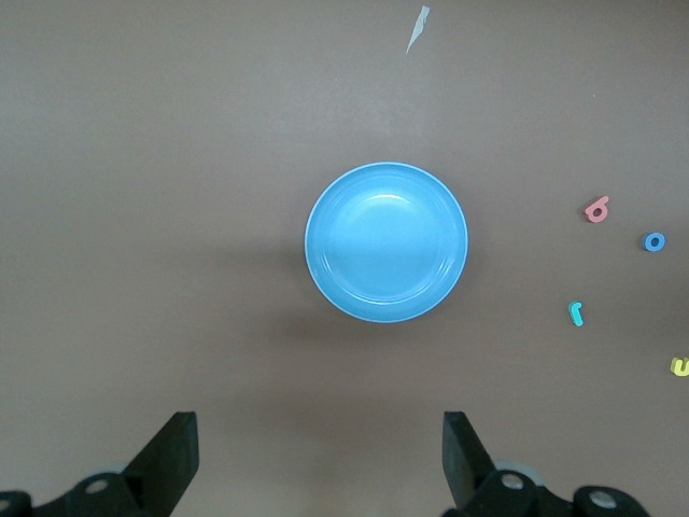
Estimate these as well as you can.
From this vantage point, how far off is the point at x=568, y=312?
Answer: The depth is 54.9 centimeters.
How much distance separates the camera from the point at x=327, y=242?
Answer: The depth is 51.9 centimeters.
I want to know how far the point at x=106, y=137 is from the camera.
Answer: 50.3 centimeters, roughly.
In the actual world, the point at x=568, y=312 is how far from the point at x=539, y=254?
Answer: About 9.1 centimeters.
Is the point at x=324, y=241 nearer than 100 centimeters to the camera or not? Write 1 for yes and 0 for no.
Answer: 1
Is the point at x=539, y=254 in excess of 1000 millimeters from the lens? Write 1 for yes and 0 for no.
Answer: 0
